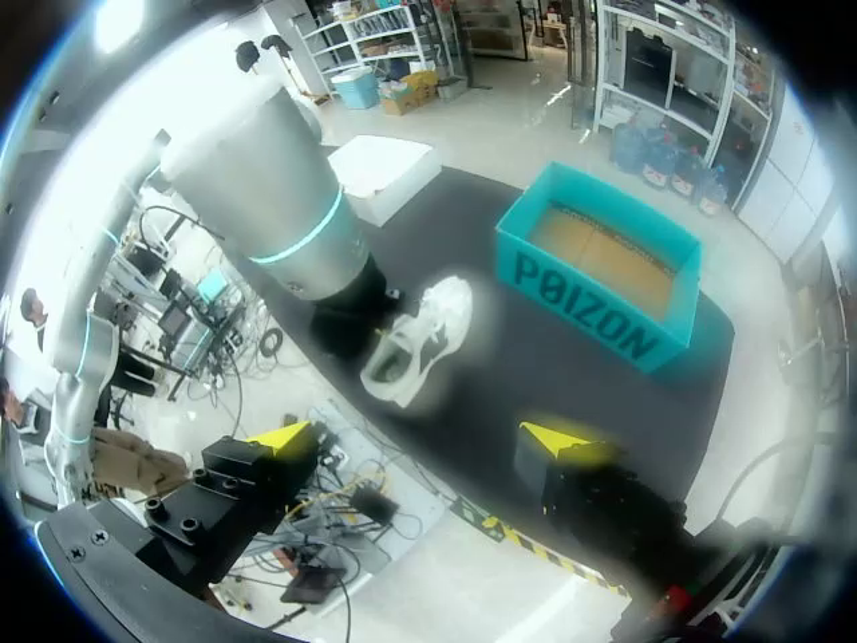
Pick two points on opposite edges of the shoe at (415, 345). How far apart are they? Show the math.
Actual size ≈ 27.3 cm
Endpoints: (372, 394), (469, 287)
Size in pixels = √((469 - 372)² + (394 - 287)²) = 144 px
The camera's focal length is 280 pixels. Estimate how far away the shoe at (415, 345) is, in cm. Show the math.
Depth = focal length · actual size / size in pixels = 280 · 27.3 / 144 = 53.1 cm
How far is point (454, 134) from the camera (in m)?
2.22
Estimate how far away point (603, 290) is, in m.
0.38
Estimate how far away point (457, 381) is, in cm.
53.4
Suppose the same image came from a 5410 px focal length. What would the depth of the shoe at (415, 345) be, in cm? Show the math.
Depth = focal length · actual size / size in pixels = 5410 · 27.3 / 144 = 1025.6 cm
